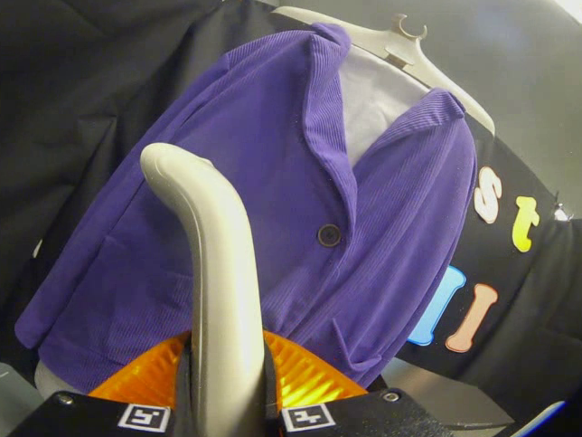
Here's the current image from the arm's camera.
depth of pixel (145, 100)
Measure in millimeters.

743

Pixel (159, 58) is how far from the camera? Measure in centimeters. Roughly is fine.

76

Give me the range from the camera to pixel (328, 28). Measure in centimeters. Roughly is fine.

29

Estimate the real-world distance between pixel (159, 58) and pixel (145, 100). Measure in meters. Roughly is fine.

0.20

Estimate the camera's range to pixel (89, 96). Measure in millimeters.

575

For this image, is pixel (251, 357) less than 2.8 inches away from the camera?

No.

